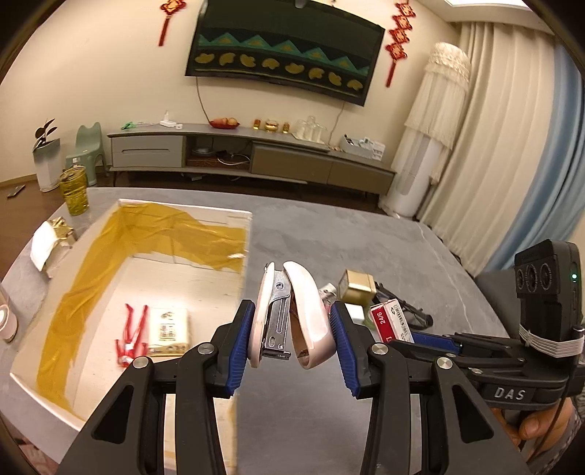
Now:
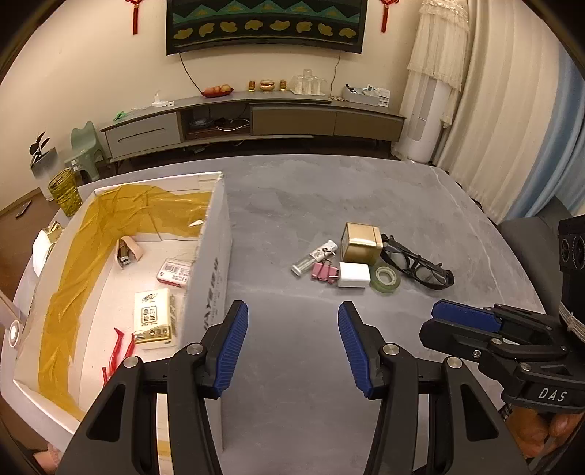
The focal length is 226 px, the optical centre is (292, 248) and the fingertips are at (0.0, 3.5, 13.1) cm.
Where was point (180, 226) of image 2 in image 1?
[198, 254]
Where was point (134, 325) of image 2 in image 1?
[149, 339]
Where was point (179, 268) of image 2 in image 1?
[193, 292]
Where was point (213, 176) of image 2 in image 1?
[242, 214]
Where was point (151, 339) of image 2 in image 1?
[168, 354]
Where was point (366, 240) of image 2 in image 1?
[362, 286]
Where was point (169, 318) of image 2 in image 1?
[187, 337]
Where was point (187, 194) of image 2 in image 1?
[214, 226]
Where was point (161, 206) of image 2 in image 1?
[184, 232]
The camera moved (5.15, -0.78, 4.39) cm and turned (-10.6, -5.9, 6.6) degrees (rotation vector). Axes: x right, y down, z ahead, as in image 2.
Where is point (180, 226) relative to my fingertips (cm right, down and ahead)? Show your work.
Match in image 1: (198, 254)
Lens distortion: too large to triangulate
Depth by eye ≈ 31.7 cm
Right of the camera ≈ -17.3 cm
Down from the camera ≈ -3.4 cm
From the fingertips = (right, down, depth) − fingertips = (-17.3, -3.4, 31.7) − (0.0, 3.5, 13.1) = (-17.3, -6.9, 18.6) cm
Between the fingers? no
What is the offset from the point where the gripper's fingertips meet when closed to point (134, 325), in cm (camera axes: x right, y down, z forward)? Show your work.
Match in image 1: (149, 339)
Lens distortion: too large to triangulate
Depth by eye ≈ 21.3 cm
Right of the camera ≈ -19.3 cm
Down from the camera ≈ 9.4 cm
From the fingertips = (right, down, depth) − fingertips = (-19.3, 9.4, 21.3) − (0.0, 3.5, 13.1) = (-19.3, 5.9, 8.2) cm
Between the fingers? no
